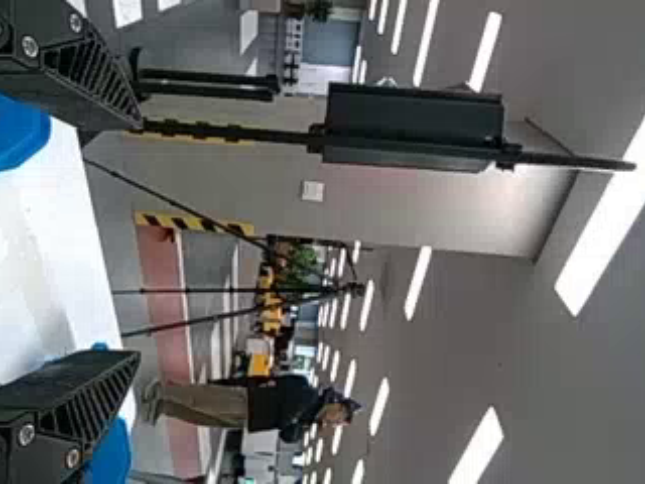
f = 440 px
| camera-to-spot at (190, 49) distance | 12ft |
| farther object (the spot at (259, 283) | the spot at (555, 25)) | the spot at (259, 283) |
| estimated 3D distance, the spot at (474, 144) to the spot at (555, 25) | 6ft |
